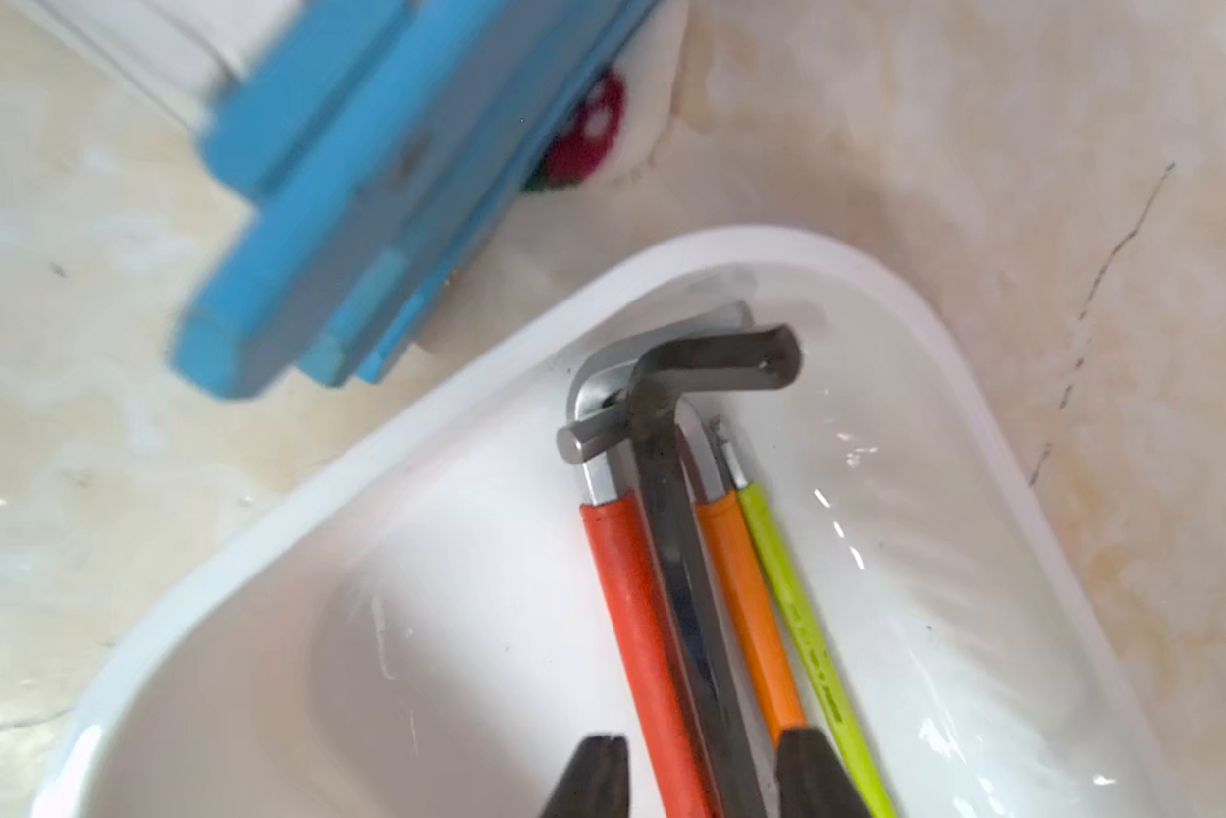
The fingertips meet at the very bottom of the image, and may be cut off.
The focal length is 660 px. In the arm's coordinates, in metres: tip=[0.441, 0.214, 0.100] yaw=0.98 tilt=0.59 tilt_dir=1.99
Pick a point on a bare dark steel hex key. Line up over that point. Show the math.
Bare dark steel hex key: at (701, 606)
Spot straight below the gripper: (594, 627)
Error right in the picture ≈ 0.021 m
Error up in the picture ≈ 0.008 m
Picture right, in the arm's axes = (cos(yaw), sin(yaw)) = (cos(0.98), sin(0.98)) = (0.557, 0.830)
Picture up, in the arm's axes = (-sin(yaw), cos(yaw)) = (-0.830, 0.557)
Move = error right × picture right + error up × picture up = 0.021 × (0.557, 0.830) + 0.008 × (-0.830, 0.557) = (0.005, 0.022) m
Target = tip + move = (0.441, 0.214) + (0.005, 0.022) = (0.446, 0.236) m
Length of the move = √(0.005² + 0.022²) = 0.023 m
Lined up before the move (within 0.02 m)? 0.023 ≥ 0.02, so no
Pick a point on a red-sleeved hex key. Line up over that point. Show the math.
Red-sleeved hex key: at (651, 635)
Spot straight below the gripper: (594, 627)
Error right in the picture ≈ 0.012 m
Error up in the picture ≈ 0.000 m
Picture right, in the arm's axes = (cos(yaw), sin(yaw)) = (cos(0.98), sin(0.98)) = (0.557, 0.830)
Picture up, in the arm's axes = (-sin(yaw), cos(yaw)) = (-0.830, 0.557)
Move = error right × picture right + error up × picture up = 0.012 × (0.557, 0.830) + 0.000 × (-0.830, 0.557) = (0.007, 0.010) m
Target = tip + move = (0.441, 0.214) + (0.007, 0.010) = (0.448, 0.224) m
Length of the move = √(0.007² + 0.010²) = 0.012 m
Lined up before the move (within 0.02 m)? 0.012 < 0.02, so yes
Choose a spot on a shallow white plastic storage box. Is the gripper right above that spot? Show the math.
Shallow white plastic storage box: at (766, 249)
Spot straight below the gripper: (594, 627)
Error right in the picture ≈ 0.015 m
Error up in the picture ≈ 0.076 m
Picture right, in the arm's axes = (cos(yaw), sin(yaw)) = (cos(0.98), sin(0.98)) = (0.557, 0.830)
Picture up, in the arm's axes = (-sin(yaw), cos(yaw)) = (-0.830, 0.557)
Move = error right × picture right + error up × picture up = 0.015 × (0.557, 0.830) + 0.076 × (-0.830, 0.557) = (-0.055, 0.055) m
Target = tip + move = (0.441, 0.214) + (-0.055, 0.055) = (0.386, 0.269) m
Length of the move = √((-0.055)² + 0.055²) = 0.078 m
Lined up (within 0.02 m)? 0.078 ≥ 0.02, so no
